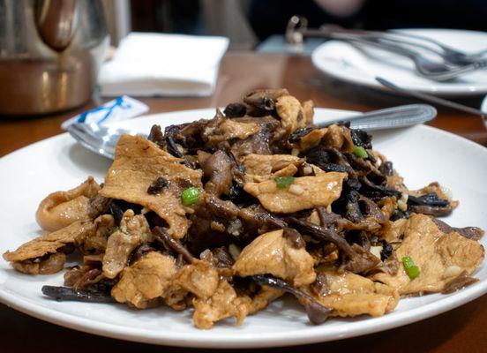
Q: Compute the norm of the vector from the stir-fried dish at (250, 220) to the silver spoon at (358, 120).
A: about 154 mm
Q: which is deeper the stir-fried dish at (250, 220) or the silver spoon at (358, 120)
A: the silver spoon
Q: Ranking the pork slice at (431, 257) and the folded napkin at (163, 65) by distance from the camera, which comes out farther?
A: the folded napkin
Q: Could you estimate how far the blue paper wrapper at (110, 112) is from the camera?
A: about 612 mm
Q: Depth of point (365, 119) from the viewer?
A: about 528 mm
